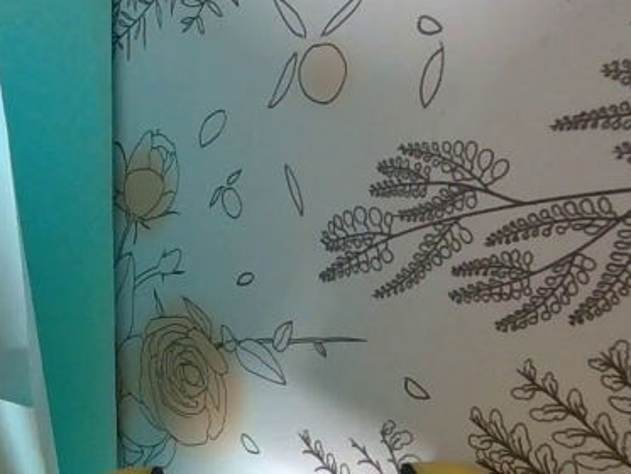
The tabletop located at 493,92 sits 3.3 in from the camera.
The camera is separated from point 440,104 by 3.5 in.
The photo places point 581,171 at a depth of 3.1 in.
